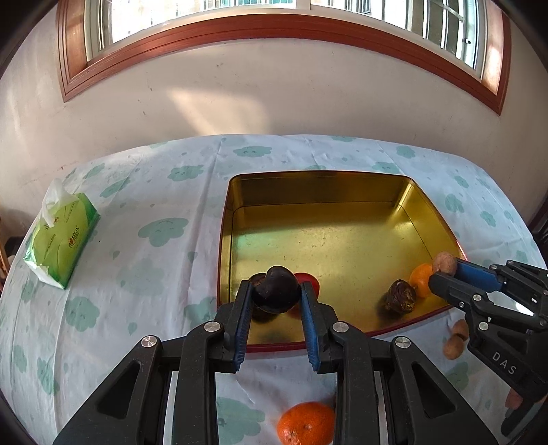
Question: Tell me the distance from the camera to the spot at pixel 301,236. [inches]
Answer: Somewhere near 9.1 in.

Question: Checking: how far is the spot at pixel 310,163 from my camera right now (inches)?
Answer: Estimated at 13.0 in.

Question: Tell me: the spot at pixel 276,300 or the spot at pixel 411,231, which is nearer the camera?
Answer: The spot at pixel 276,300 is nearer.

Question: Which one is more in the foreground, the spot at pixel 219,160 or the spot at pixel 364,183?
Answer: The spot at pixel 364,183 is nearer the lens.

